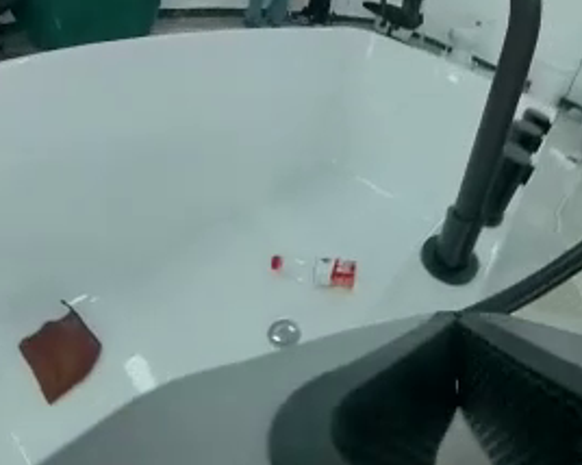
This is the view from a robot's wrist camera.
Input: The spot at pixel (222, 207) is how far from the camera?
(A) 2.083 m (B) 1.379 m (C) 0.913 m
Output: (C) 0.913 m
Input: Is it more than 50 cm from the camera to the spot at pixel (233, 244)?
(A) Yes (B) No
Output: (A) Yes
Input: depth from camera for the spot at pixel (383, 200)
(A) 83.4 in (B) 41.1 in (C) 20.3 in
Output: (B) 41.1 in
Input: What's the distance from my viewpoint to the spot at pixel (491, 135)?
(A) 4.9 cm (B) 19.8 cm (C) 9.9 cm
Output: (B) 19.8 cm
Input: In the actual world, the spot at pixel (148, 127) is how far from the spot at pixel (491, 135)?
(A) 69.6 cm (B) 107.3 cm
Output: (A) 69.6 cm
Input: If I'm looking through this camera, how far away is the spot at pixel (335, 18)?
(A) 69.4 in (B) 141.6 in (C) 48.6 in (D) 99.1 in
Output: (B) 141.6 in
